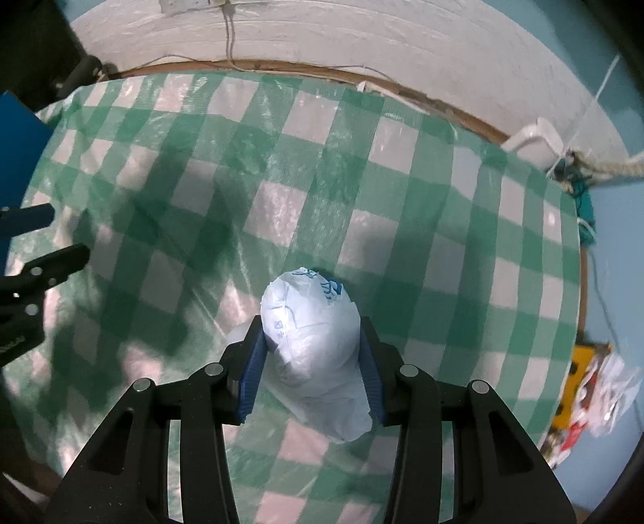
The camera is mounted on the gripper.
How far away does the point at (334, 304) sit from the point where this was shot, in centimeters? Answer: 10.4 cm
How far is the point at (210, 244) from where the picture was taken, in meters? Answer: 0.146 m
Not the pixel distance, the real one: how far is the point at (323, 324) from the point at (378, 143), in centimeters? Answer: 12.2 cm
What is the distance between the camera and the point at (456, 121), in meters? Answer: 0.600 m
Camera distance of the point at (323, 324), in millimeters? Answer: 100 mm
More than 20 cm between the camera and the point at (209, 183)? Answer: No
